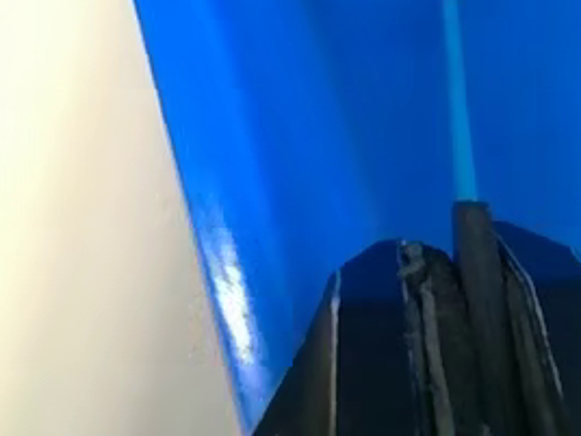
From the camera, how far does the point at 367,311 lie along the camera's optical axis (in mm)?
73

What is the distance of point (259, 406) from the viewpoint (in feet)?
0.294

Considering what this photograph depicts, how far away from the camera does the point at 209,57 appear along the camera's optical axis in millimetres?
103

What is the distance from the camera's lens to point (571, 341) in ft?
0.216

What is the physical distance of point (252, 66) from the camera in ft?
0.362

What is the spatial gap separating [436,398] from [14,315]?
177mm

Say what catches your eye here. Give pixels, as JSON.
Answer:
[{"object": "net", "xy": [452, 72]}]

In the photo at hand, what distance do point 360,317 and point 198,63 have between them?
0.143ft

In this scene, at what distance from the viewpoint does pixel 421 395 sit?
65 mm

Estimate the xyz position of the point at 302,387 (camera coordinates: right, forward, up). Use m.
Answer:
(0.001, 0.068, -0.013)

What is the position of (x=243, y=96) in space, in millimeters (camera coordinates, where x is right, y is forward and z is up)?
(-5, 102, 15)

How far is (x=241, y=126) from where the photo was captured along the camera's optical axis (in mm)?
100

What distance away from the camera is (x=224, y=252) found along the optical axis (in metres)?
0.095
